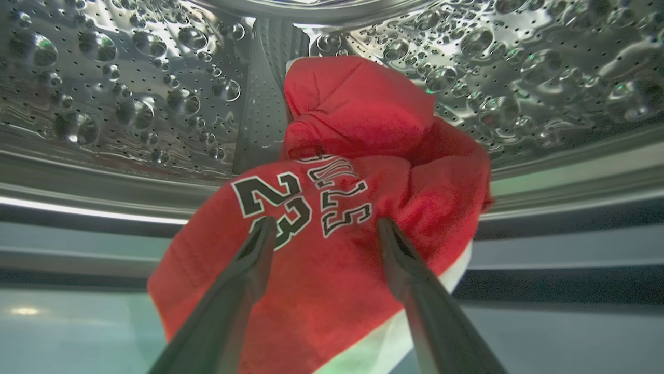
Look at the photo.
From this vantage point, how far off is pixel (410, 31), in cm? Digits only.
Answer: 27.1
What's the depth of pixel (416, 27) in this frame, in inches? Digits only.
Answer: 10.5
